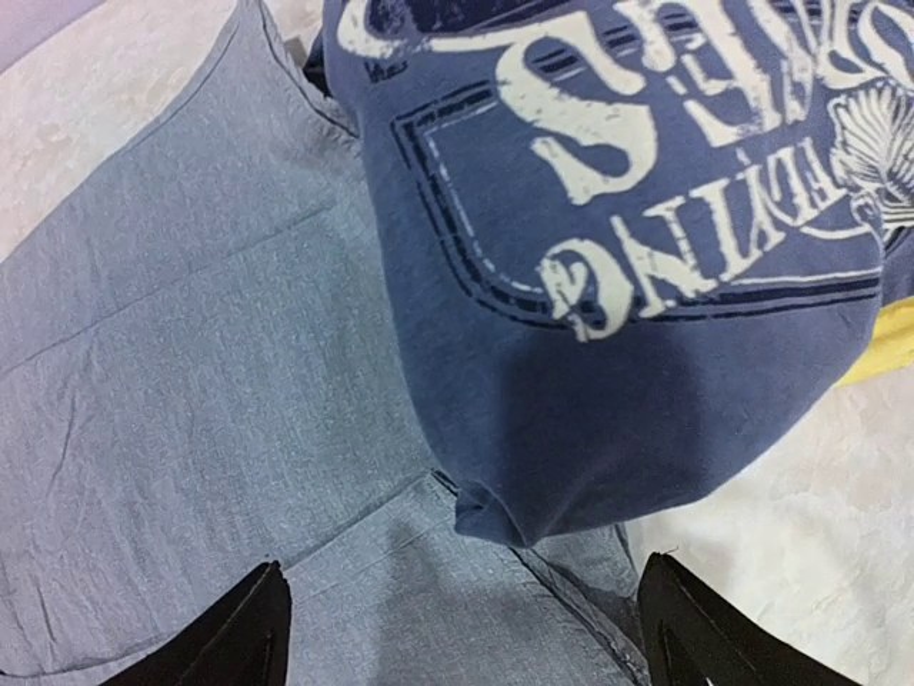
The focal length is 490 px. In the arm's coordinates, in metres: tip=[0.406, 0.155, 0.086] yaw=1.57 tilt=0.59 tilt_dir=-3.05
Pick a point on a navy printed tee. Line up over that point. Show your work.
Navy printed tee: pixel (646, 200)
Going straight down, the gripper lands at: (477, 520)
Error right in the image: about 0.036 m
Error up in the image: about 0.075 m
Image right, in the arm's axes = (cos(yaw), sin(yaw)) = (cos(1.57), sin(1.57)) = (0.001, 1.000)
Image up, in the arm's axes = (-sin(yaw), cos(yaw)) = (-1.000, 0.001)
Move = error right * image right + error up * image up = 0.036 * (0.001, 1.000) + 0.075 * (-1.000, 0.001) = (-0.075, 0.036) m
Goal = tip + move = (0.406, 0.155) + (-0.075, 0.036) = (0.331, 0.191) m
Distance to move = sqrt((-0.075)^2 + 0.036^2) = 0.083 m
Already lined up (within 0.02 m)? 0.083 >= 0.02, so no
